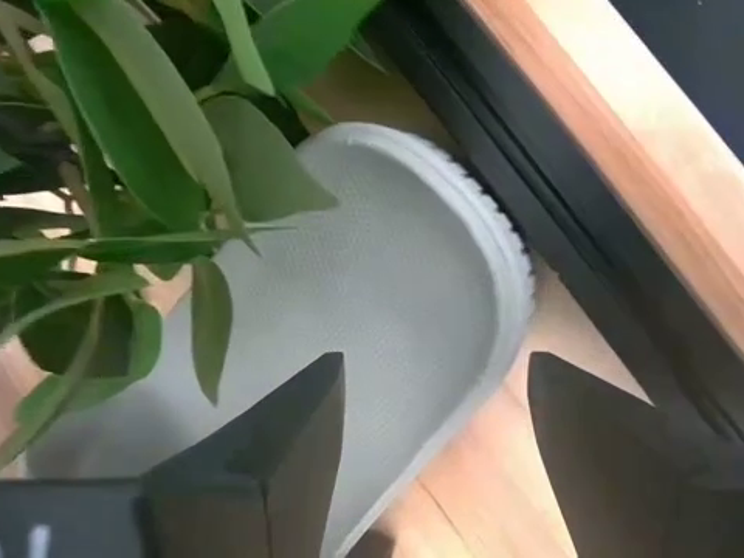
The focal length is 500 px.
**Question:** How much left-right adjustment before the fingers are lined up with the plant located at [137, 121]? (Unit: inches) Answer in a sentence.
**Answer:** For the fingers to line up with the plant located at [137, 121], the hand should shift 2.0 inches to the left.

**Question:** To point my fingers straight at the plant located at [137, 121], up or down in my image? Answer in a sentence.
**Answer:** In the camera picture, the jaws need to travel toward the plant located at [137, 121] by going up.

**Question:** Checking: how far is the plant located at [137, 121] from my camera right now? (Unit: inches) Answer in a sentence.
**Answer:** The camera sees the plant located at [137, 121] at a depth of 3.1 inches.

